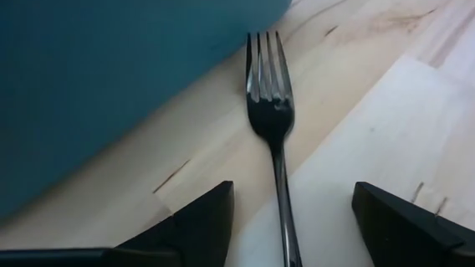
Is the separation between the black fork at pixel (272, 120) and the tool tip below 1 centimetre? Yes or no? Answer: No.
